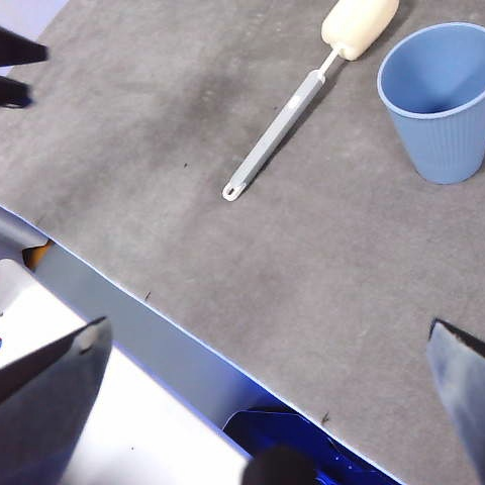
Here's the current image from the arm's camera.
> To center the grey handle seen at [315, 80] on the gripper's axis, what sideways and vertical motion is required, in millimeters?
right 45 mm / up 57 mm
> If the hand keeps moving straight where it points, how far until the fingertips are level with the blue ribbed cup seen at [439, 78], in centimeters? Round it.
26 cm
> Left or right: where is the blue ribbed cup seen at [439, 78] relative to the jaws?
right
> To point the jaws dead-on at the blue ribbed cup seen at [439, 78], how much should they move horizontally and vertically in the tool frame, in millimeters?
right 128 mm / up 62 mm
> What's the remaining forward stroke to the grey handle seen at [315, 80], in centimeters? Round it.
38 cm
